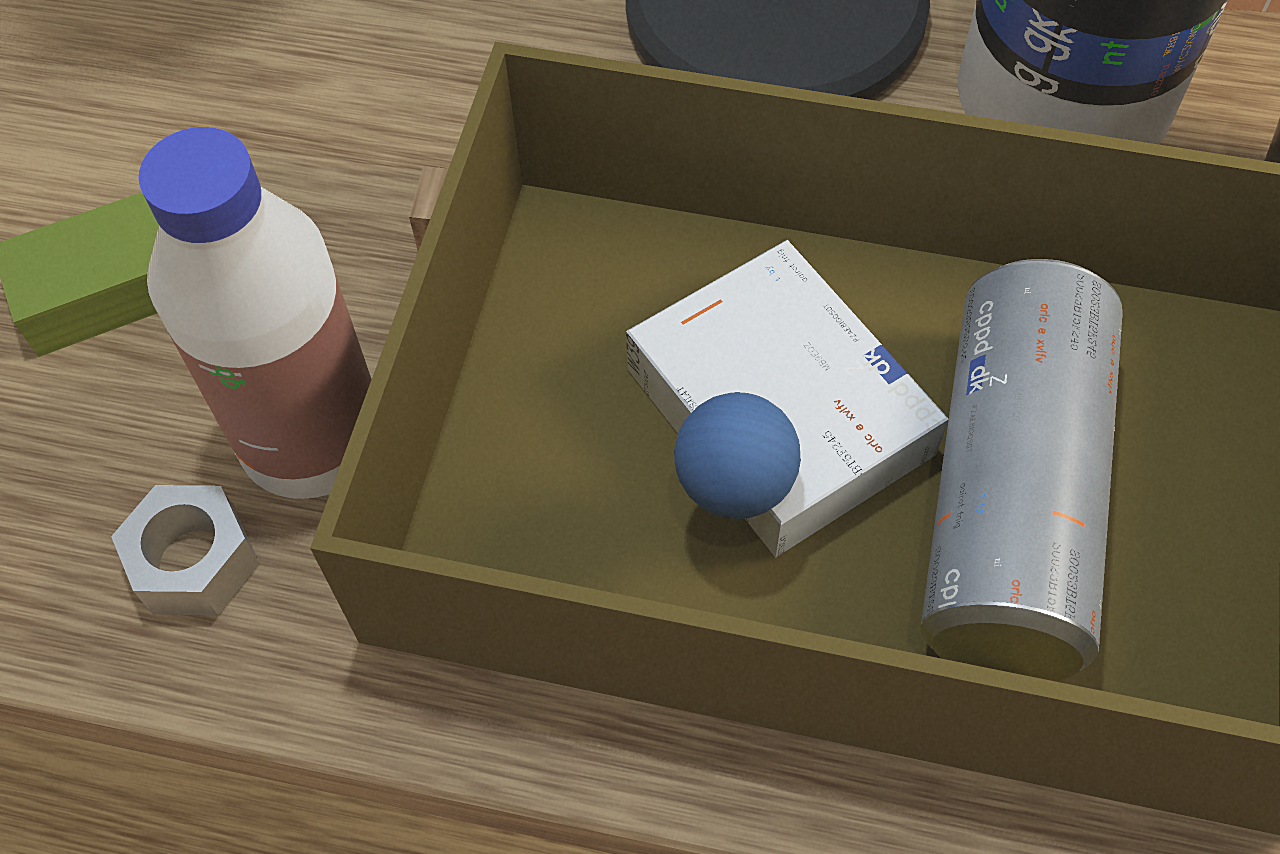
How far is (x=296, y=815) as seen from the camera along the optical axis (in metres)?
1.119

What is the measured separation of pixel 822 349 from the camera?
0.496 m

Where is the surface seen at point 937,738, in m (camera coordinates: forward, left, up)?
(0.435, -0.090, -0.094)

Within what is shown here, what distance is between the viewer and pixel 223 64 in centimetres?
60.5

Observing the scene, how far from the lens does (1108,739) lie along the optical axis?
15.92 inches

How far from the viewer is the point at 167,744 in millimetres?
471

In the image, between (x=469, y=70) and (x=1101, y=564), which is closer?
(x=1101, y=564)

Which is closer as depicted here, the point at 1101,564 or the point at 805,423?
the point at 1101,564

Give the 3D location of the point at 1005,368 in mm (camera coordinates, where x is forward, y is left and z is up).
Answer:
(463, -117, 19)

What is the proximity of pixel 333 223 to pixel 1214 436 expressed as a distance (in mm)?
337

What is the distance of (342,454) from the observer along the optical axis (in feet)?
1.606

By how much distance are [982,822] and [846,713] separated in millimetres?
58

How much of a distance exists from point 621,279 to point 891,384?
0.115 meters

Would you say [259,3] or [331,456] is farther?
[259,3]

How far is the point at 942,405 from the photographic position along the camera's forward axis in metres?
0.515

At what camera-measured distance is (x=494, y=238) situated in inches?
21.21

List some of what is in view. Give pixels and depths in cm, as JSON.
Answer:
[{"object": "bottle", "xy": [253, 311], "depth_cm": 41.2}, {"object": "can", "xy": [1027, 473], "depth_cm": 44.1}]

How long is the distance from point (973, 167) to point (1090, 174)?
0.039 metres
